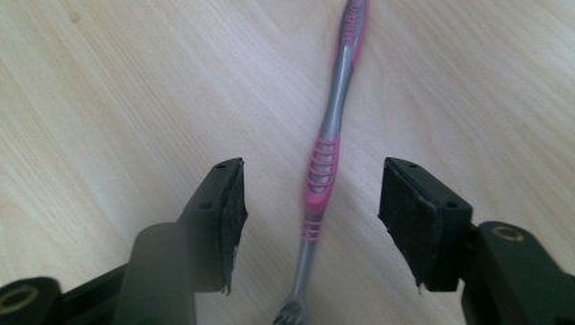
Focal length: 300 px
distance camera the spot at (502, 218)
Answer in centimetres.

About 14 cm

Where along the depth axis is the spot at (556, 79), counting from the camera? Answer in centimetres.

About 15 cm

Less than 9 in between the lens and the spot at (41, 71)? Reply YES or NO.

YES

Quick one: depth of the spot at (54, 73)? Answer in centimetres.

About 15 cm

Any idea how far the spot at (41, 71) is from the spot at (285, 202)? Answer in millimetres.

About 142 mm

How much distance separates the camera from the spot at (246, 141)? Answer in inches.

About 6 in

